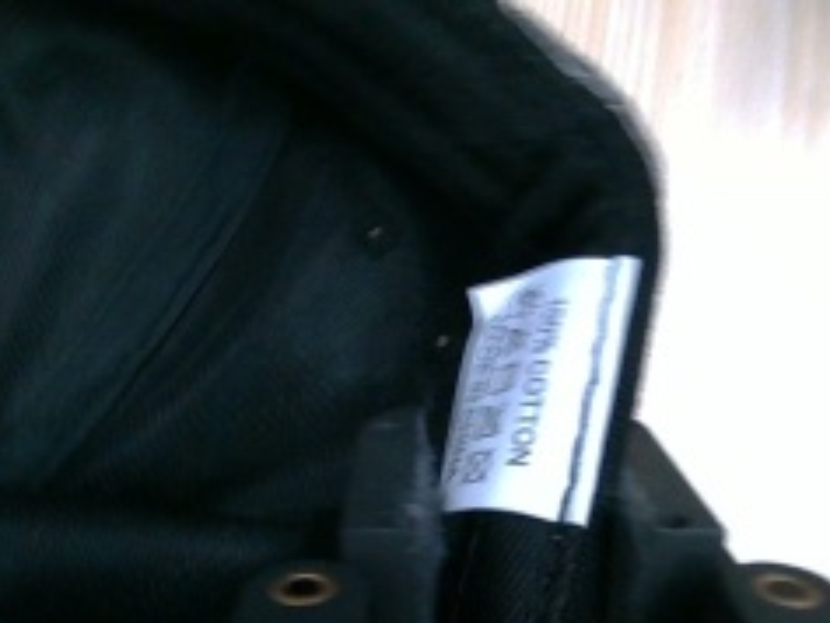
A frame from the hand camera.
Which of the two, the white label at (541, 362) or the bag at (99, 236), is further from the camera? The bag is the farther one.
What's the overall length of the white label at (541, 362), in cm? 3.0 cm end to end.
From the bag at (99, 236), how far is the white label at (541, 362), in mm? Straight line: 100 mm.
